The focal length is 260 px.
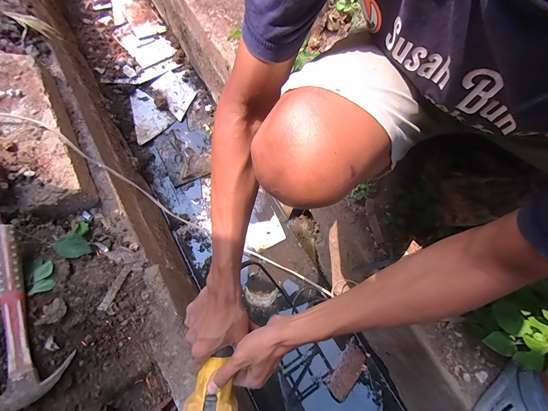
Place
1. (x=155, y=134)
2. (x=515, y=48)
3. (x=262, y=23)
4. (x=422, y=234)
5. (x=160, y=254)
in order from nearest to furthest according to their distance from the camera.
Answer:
(x=515, y=48) → (x=262, y=23) → (x=422, y=234) → (x=160, y=254) → (x=155, y=134)

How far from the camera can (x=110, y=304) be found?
479 millimetres

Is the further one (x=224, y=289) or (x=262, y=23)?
(x=224, y=289)

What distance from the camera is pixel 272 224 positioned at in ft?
3.054

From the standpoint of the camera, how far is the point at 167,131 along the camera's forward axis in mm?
1027

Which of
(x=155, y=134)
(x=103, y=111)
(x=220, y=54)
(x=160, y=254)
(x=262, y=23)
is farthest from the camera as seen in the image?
(x=155, y=134)

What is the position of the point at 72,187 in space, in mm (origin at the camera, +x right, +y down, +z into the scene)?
(-393, -35, 510)

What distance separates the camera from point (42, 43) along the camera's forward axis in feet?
2.366

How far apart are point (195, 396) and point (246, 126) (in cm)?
39.3

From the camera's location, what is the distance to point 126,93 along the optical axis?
3.470ft

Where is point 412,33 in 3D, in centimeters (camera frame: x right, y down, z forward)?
(11.6, -14.5, 22.0)

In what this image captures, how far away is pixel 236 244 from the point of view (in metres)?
0.370

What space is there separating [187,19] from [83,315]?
924 mm

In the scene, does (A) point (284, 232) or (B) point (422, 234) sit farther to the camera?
(A) point (284, 232)

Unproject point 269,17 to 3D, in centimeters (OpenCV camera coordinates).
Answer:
(-0.5, -18.0, 25.0)

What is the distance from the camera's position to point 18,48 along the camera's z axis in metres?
0.680

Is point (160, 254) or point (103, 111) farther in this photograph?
point (103, 111)

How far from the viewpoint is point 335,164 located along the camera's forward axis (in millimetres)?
215

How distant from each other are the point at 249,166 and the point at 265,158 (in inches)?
4.87

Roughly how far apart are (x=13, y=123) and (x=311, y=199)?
67.5cm

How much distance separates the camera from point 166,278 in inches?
22.28

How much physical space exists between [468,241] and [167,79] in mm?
1181

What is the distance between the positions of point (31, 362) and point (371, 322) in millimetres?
516
